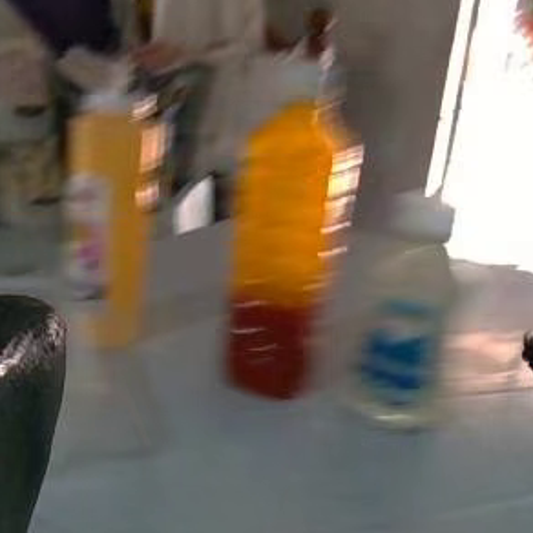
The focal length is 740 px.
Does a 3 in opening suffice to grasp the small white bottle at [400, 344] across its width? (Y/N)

Y

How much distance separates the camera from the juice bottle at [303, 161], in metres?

0.407 m

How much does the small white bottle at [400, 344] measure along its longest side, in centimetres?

12.9 cm

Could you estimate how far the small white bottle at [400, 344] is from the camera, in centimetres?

41.3 cm

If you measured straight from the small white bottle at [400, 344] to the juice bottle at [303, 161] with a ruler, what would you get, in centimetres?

11.6 cm

